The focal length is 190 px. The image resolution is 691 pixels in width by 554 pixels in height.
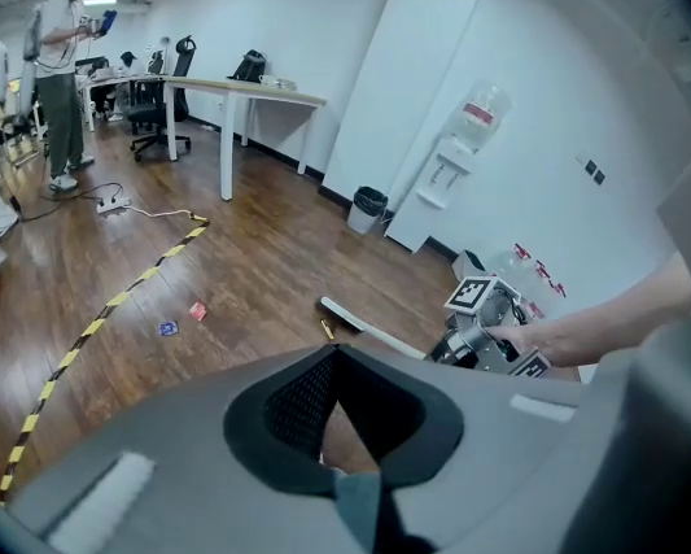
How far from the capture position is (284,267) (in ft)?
3.32

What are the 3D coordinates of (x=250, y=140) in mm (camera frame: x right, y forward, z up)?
(-1106, 1812, 1583)

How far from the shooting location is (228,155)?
3.089ft

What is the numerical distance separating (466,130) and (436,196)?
49.4 centimetres

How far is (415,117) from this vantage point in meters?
1.03

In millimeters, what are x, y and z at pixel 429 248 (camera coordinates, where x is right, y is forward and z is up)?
(786, 1746, 253)

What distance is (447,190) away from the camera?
46.65 inches

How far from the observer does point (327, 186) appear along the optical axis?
1588 mm

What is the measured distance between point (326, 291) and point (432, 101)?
141.6 cm

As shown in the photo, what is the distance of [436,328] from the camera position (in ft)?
3.74

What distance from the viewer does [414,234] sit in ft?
4.81

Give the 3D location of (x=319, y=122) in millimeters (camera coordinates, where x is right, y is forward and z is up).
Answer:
(-221, 1450, 1401)

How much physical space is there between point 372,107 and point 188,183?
58.65 inches

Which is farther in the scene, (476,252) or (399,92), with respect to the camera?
(476,252)

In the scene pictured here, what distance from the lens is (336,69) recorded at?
42.96 inches

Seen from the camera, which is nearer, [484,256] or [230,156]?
[230,156]

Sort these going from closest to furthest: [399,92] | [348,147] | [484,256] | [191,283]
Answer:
1. [191,283]
2. [399,92]
3. [348,147]
4. [484,256]

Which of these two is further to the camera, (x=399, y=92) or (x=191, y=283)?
(x=399, y=92)

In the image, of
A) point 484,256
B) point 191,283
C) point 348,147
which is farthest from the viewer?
point 484,256

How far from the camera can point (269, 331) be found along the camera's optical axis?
78.0cm

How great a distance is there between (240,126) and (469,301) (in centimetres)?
270.2

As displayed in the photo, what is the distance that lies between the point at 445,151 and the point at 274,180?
1.38 meters

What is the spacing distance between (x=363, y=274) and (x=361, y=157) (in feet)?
2.96
